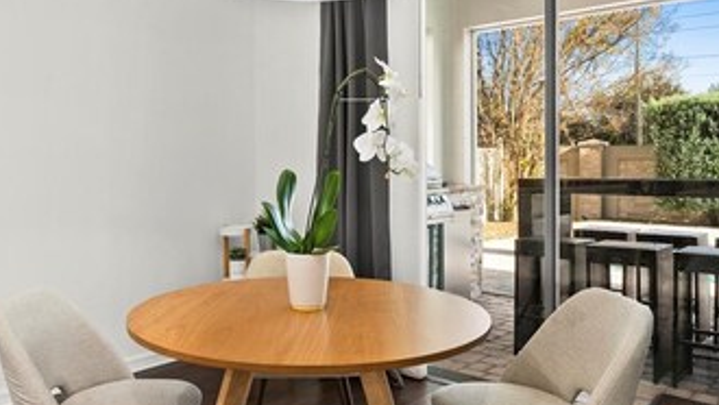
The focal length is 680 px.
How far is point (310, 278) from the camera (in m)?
1.956
